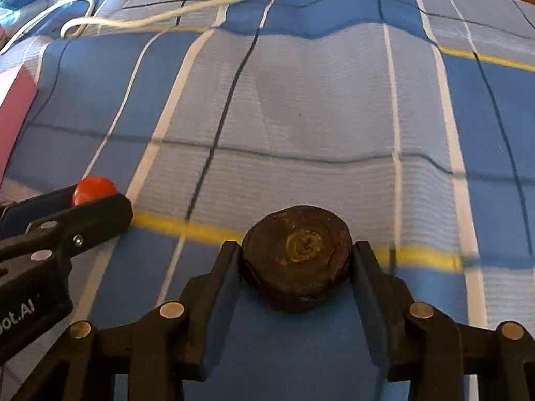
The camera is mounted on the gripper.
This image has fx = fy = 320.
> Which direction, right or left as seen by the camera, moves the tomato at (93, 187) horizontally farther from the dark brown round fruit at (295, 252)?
left
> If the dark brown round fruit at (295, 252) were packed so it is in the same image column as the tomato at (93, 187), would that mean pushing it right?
no
